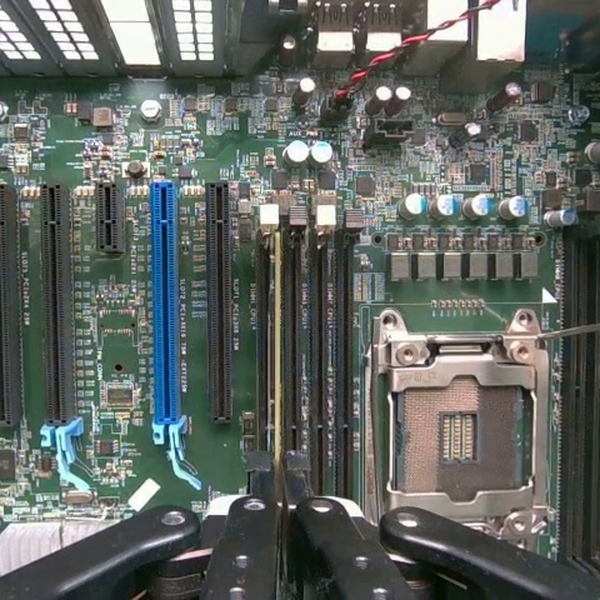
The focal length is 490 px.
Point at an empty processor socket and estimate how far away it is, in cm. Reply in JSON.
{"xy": [458, 430], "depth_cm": 19.7}
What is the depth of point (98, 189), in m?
0.18
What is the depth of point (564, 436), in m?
0.20
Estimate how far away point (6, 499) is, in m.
0.19
